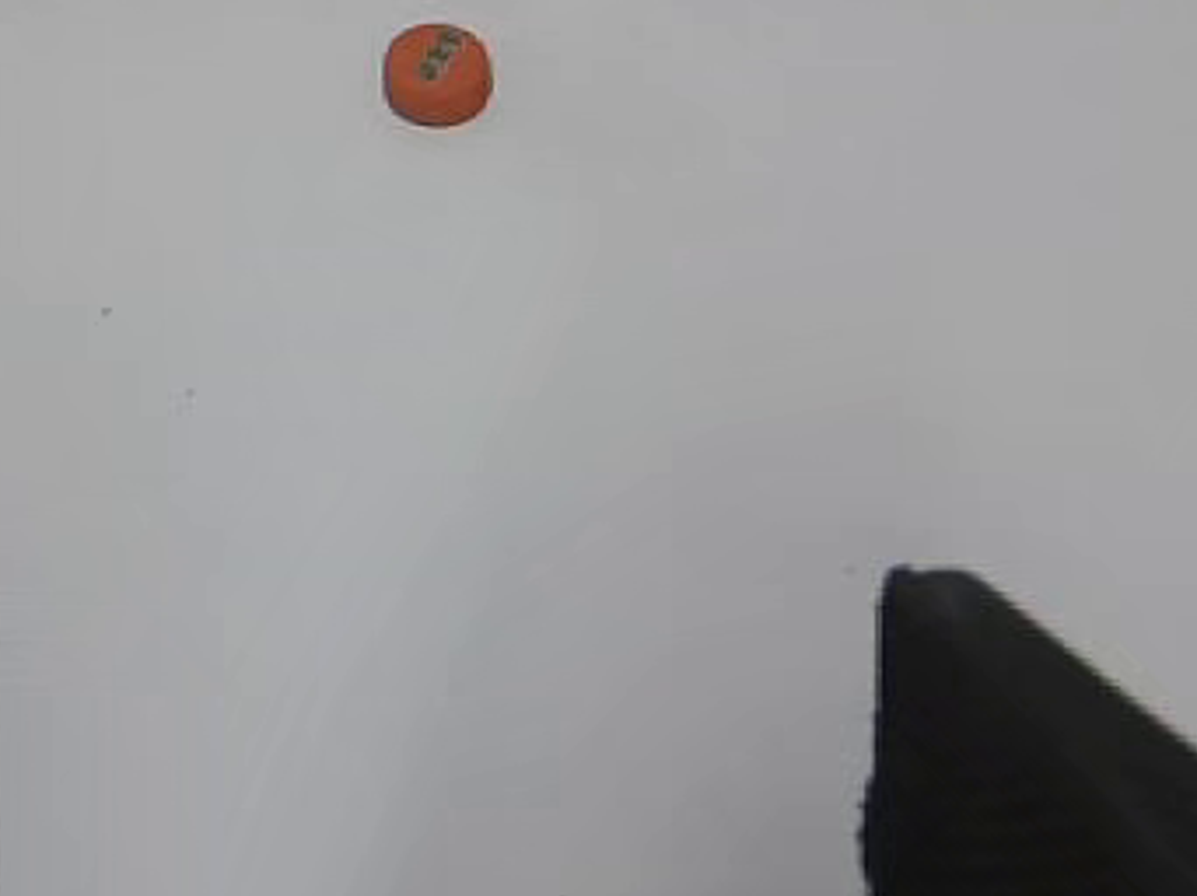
Question: Ignore everything else; how wide is the small orange cap in inches? Reply in plain English.
Answer: To fit around the small orange cap, the fingers should spread 1.1 in.

